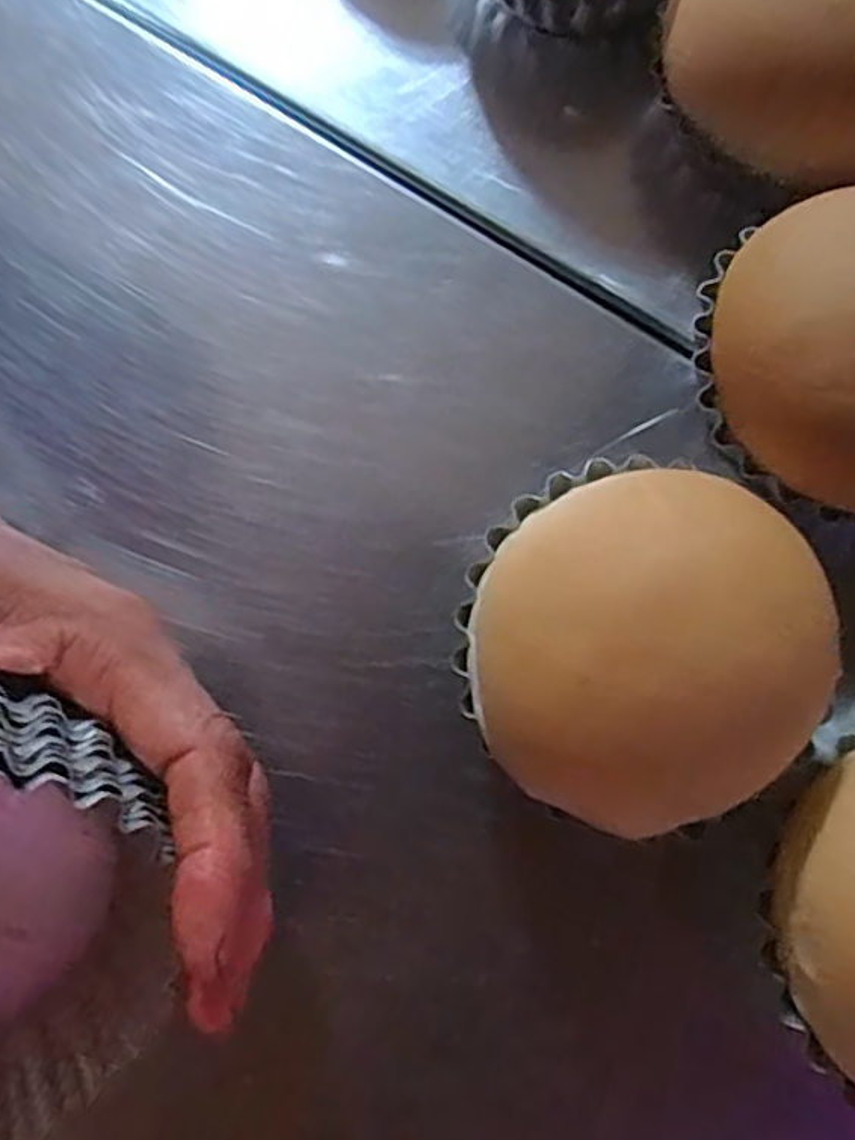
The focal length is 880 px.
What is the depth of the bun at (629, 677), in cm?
23.4
